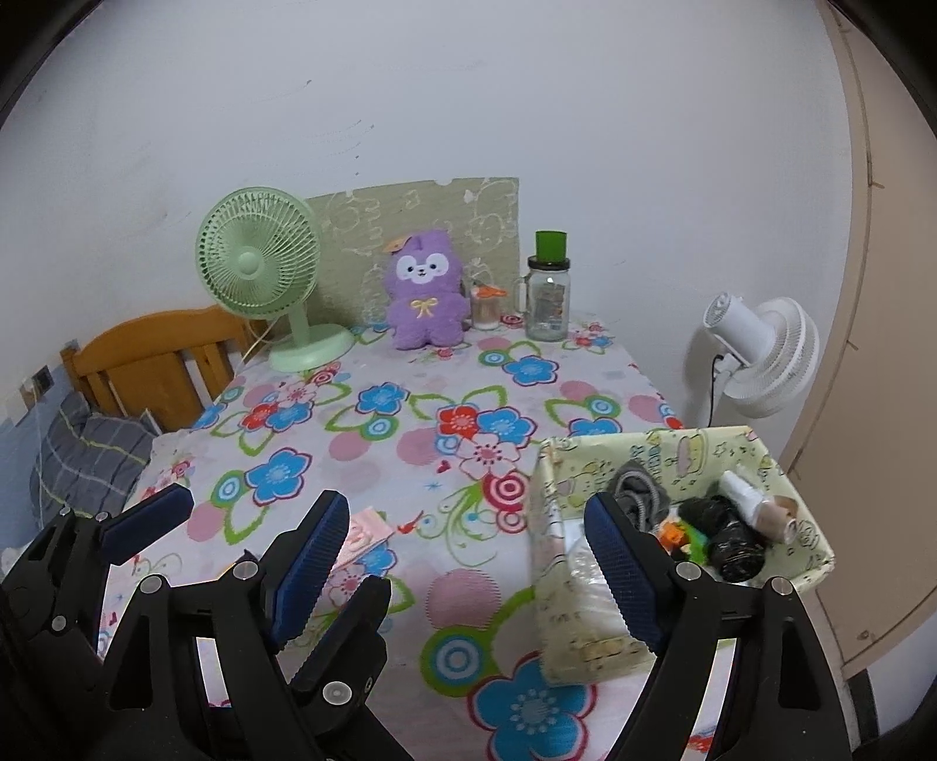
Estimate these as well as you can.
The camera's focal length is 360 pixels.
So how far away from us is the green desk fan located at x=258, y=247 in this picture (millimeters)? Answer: 417
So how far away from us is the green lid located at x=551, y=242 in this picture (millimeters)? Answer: 523
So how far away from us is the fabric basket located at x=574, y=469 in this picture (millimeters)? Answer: 258
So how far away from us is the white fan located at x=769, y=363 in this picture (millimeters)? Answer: 538
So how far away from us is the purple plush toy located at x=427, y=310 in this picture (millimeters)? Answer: 582
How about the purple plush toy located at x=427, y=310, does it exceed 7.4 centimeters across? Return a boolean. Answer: true
